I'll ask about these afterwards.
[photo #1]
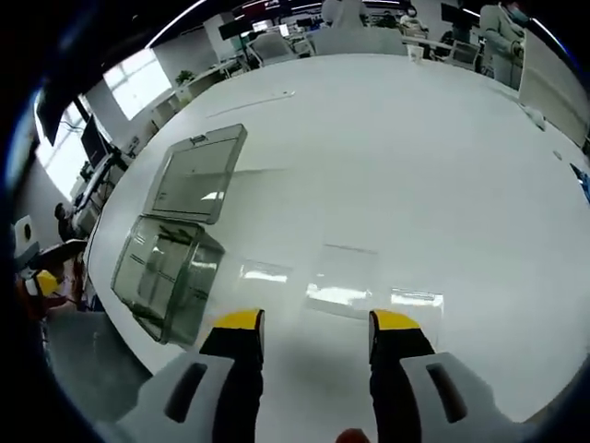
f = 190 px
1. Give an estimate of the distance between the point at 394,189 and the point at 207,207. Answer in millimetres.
~194 mm
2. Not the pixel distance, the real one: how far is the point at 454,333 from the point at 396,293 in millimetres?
~66 mm
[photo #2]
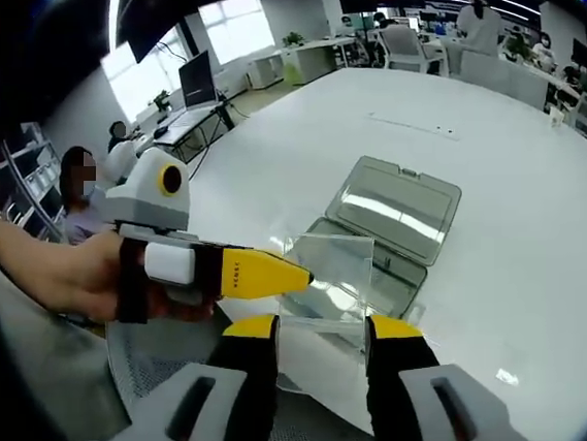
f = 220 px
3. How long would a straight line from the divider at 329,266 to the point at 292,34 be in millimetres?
~4743 mm
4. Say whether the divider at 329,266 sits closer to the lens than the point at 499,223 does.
yes
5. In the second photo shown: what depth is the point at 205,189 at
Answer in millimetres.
~548 mm
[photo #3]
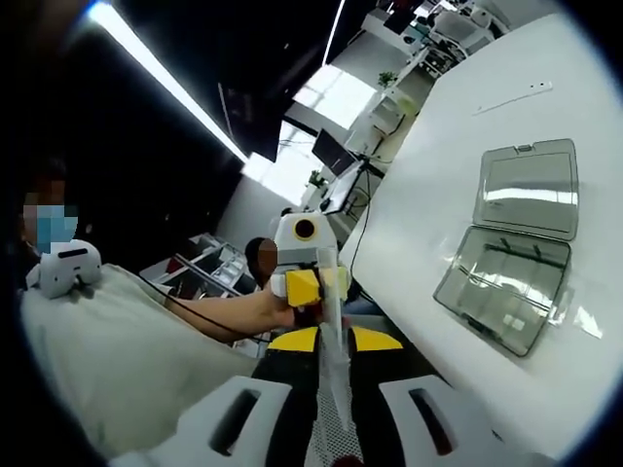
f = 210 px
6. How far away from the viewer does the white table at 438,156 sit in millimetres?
~505 mm
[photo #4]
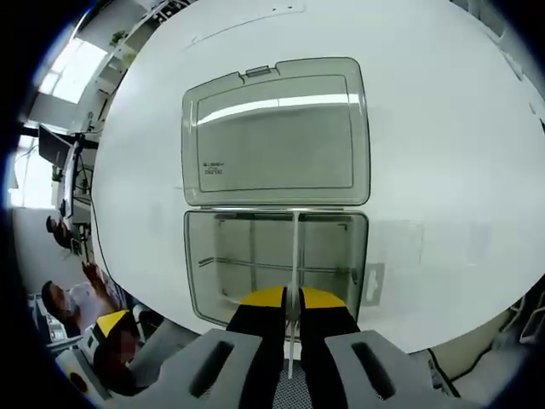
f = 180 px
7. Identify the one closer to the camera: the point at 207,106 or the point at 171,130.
the point at 207,106
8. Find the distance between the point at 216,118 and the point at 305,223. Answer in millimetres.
~132 mm
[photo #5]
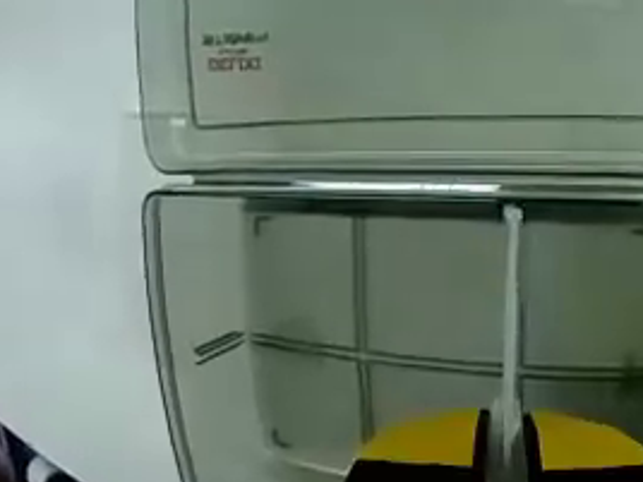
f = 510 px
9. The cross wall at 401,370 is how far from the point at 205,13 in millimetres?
~131 mm
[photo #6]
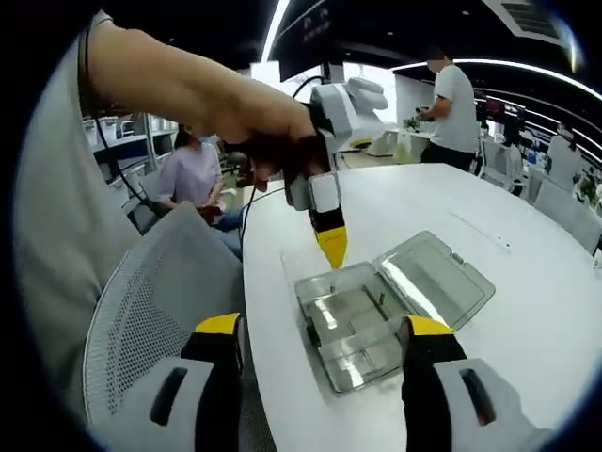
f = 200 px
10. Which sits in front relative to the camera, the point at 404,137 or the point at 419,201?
the point at 419,201
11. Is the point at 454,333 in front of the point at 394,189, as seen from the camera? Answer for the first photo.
yes
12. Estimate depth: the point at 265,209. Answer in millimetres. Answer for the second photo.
~422 mm
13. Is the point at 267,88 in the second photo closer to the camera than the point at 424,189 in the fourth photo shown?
no
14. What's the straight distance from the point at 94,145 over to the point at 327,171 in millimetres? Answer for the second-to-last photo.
~167 mm
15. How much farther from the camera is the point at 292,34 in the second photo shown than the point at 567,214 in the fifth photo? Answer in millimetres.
2980 mm
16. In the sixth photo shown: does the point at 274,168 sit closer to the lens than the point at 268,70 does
yes
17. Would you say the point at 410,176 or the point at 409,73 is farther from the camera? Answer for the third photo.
the point at 409,73
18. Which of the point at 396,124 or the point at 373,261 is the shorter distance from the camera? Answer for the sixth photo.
the point at 373,261
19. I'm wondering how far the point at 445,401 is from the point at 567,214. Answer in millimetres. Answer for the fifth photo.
~76 mm
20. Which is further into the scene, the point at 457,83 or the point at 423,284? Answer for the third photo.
the point at 457,83
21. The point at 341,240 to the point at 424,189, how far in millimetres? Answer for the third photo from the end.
~107 mm
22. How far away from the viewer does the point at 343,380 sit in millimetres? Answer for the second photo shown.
~198 mm
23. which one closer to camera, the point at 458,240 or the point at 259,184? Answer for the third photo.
the point at 458,240
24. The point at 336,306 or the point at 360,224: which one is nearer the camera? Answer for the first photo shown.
the point at 336,306
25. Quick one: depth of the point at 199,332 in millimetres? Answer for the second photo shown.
~261 mm
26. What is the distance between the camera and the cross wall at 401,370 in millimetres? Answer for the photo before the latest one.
~169 mm
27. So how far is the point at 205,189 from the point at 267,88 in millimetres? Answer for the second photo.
~4267 mm
